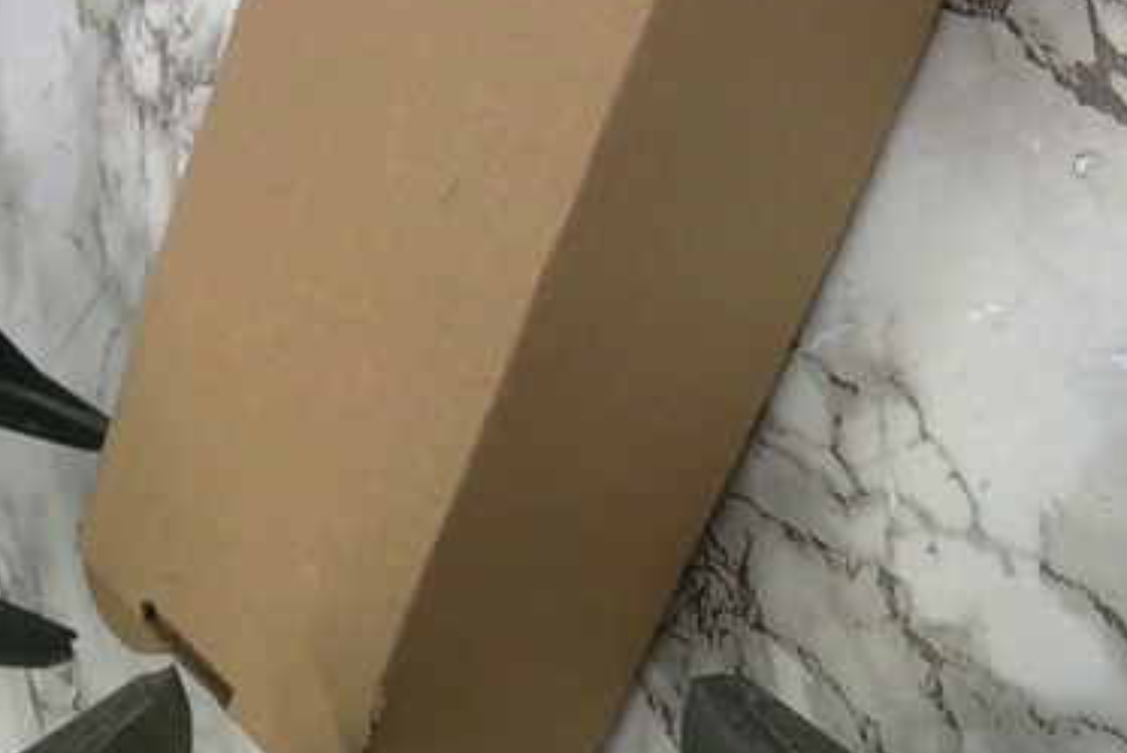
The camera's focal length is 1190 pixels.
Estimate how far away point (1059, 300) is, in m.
0.155
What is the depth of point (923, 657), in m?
0.163
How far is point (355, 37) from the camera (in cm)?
17.3
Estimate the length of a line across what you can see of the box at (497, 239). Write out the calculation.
Physical size ≈ 10.2 cm
Endpoints: (208, 111), (780, 365)
Size in pixels = √((780 − 208)² + (365 − 111)²) = 626 px
